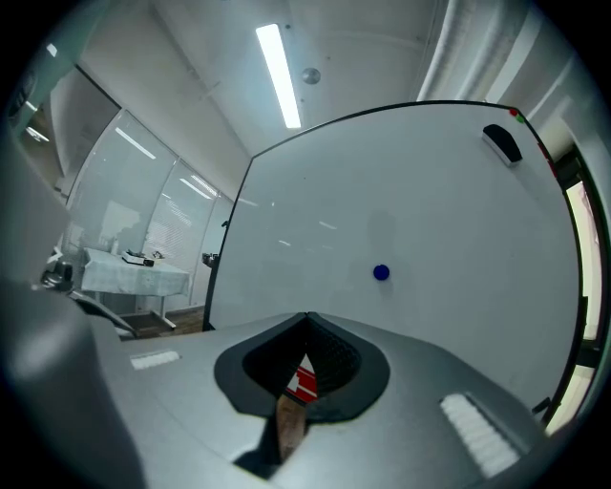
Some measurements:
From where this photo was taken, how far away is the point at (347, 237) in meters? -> About 0.32 meters
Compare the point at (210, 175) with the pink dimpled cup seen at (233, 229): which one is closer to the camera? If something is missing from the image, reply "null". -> null
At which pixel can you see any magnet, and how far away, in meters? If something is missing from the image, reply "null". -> (382, 273), 0.26 meters
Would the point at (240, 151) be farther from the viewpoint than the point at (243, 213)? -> Yes
